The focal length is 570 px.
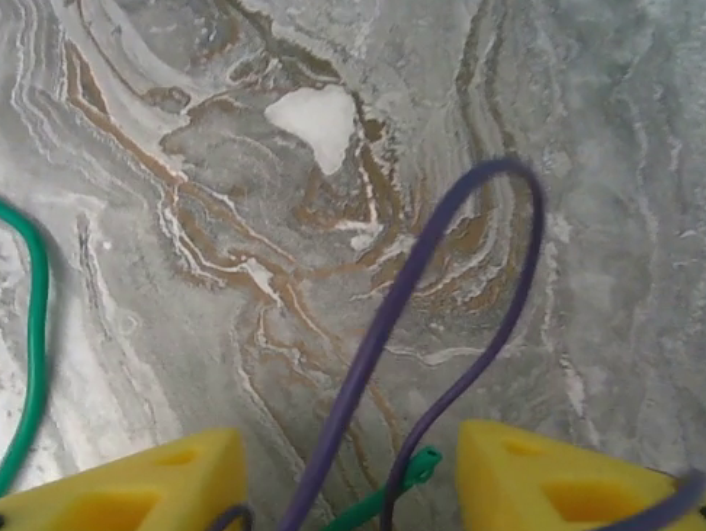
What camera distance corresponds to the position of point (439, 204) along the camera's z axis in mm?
121

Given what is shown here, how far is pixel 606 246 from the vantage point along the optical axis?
121 mm

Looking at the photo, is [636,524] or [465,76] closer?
[636,524]

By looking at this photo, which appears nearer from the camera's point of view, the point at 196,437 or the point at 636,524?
the point at 636,524

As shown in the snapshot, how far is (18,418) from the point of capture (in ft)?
0.346

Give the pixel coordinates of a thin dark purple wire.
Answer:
(394,301)

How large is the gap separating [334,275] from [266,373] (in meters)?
0.023

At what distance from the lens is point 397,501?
0.106 m

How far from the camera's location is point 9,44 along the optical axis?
125 mm

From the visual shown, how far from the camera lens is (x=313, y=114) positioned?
0.125 metres

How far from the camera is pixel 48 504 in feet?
0.223

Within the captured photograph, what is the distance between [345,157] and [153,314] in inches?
2.02

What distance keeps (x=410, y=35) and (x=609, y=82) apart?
0.158 feet

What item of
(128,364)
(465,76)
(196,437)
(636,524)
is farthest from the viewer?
(465,76)

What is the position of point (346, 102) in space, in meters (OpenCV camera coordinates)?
(-0.001, -0.037, 0.126)

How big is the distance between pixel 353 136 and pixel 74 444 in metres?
0.082

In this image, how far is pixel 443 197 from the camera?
12.2 cm

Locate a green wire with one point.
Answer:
(38, 310)

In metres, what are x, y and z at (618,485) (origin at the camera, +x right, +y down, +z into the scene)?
(0.033, 0.027, 0.072)
